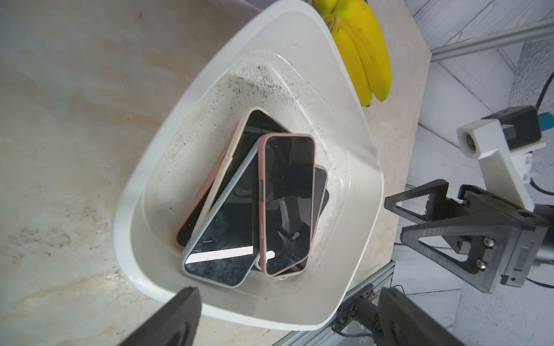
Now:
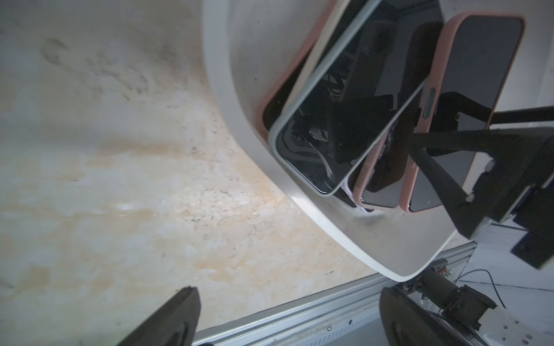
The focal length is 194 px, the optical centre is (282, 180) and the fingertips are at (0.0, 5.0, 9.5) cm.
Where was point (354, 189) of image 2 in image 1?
[261, 267]
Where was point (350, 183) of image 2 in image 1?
[258, 262]
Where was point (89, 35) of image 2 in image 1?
[13, 219]
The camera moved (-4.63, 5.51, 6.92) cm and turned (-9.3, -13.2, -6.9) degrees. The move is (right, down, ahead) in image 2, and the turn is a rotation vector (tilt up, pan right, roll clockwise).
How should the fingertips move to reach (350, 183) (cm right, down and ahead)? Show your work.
Same point in image 1: (258, 262)
Lens distortion: small
Corrected for the turn = (258, 262) rotated by (9.3, 13.2, 6.9) degrees = (296, 226)
Disparity in x = 296 − 350 = -54 px
Pixels from centre = 296 − 282 = 14 px
Depth = (focal length × move right − pixels from centre × move ahead) / disparity = (194 × (-4.63) − 14 × 6.92) / (-54) = (-898.22 − 96.88) / (-54) = -995.1 / (-54) = 18.4 cm
Right of the camera = (x − centre x) × depth / focal length = (350 − 282) × 18.4 / 194 = 6.4 cm
Down from the camera = (y − centre y) × depth / focal length = (183 − 180) × 18.4 / 194 = 0.3 cm
Offset = (right, down, depth) − fingertips = (6.4, 0.3, 18.4) − (0.0, 5.0, 9.5) = (6.4, -4.7, 8.9) cm
Would the fingertips close on that exact spot? no
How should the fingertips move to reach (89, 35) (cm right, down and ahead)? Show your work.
Same point in image 1: (13, 219)
Lens distortion: small, but non-square pixels can throw off triangulation
Depth ≈ 10.9 cm
Right of the camera ≈ -10.9 cm
Down from the camera ≈ -7.7 cm
Offset = (right, down, depth) − fingertips = (-10.9, -7.7, 10.9) − (0.0, 5.0, 9.5) = (-10.9, -12.7, 1.4) cm
Would the fingertips close on that exact spot? no
